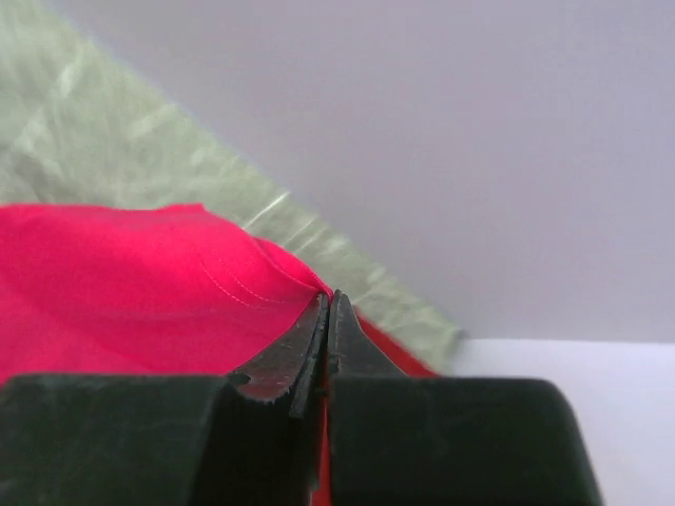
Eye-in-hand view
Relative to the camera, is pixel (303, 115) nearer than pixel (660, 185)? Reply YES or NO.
NO

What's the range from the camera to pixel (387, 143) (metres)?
Looks like 0.358 m.

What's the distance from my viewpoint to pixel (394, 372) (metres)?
The depth is 0.078 m.

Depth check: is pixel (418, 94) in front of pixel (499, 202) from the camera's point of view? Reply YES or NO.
YES

